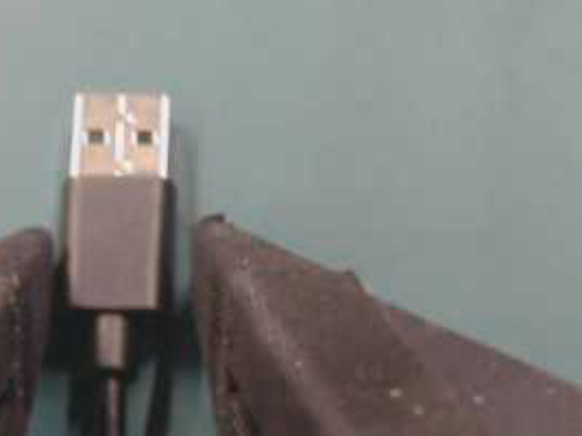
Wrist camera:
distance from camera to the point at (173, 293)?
0.166 m
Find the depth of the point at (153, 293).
0.160 m
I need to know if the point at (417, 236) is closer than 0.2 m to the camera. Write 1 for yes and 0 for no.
1
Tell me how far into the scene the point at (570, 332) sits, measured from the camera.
0.149 m
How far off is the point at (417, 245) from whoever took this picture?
0.151 m
